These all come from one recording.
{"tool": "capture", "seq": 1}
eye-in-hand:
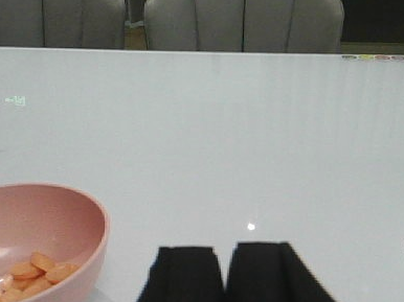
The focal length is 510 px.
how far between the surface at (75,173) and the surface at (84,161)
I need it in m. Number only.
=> 0.028
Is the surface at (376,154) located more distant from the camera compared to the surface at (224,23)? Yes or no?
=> no
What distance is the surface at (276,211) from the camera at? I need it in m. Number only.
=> 0.464
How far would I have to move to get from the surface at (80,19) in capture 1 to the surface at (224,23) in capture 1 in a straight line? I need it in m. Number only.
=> 0.373
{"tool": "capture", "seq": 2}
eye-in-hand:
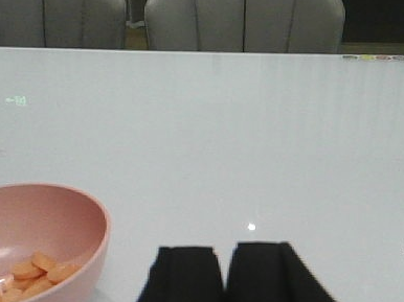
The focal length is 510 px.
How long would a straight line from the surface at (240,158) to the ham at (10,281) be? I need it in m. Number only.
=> 0.268
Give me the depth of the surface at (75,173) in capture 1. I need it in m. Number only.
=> 0.522
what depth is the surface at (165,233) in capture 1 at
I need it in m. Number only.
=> 0.432
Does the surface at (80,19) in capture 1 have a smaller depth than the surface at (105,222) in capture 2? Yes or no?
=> no
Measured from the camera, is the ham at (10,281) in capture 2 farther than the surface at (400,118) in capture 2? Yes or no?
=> no
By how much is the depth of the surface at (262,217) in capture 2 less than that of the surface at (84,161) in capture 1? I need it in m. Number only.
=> 0.091
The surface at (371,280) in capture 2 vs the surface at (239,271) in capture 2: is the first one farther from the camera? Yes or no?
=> yes
